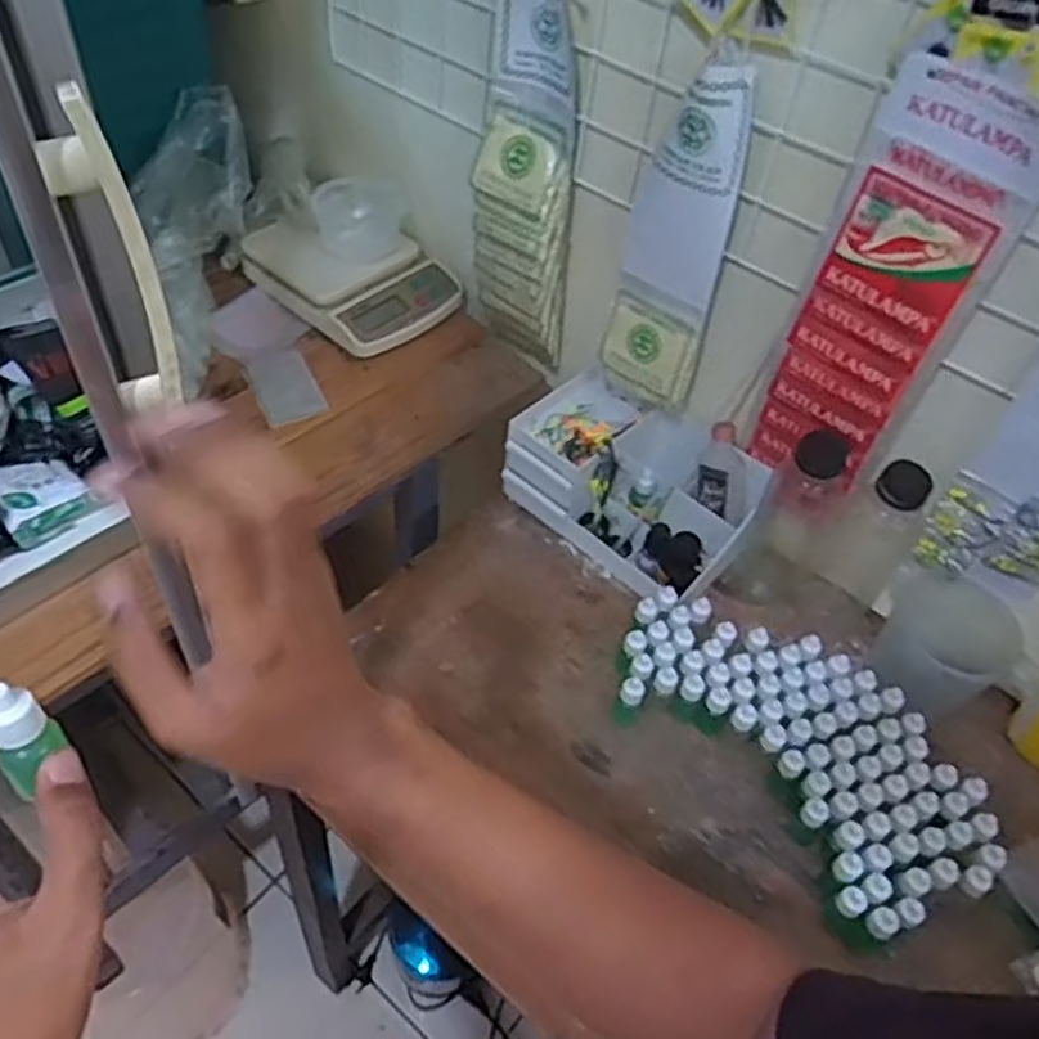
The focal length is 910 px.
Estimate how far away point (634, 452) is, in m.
0.85
